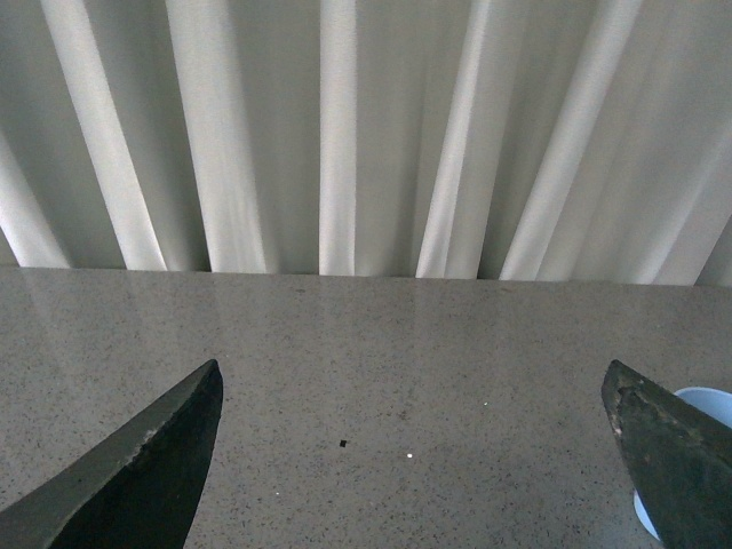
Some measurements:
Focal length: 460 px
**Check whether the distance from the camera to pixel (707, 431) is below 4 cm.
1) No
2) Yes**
1

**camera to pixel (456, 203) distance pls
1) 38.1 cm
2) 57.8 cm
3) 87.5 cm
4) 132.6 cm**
2

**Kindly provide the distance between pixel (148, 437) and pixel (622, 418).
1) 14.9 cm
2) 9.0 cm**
2

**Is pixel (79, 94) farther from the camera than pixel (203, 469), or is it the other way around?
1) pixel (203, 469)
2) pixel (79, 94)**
2

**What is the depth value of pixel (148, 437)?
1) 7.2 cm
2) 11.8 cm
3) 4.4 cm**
1

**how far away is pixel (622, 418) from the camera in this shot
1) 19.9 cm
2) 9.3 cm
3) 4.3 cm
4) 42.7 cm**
2

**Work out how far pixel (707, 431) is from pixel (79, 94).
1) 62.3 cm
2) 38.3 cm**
1

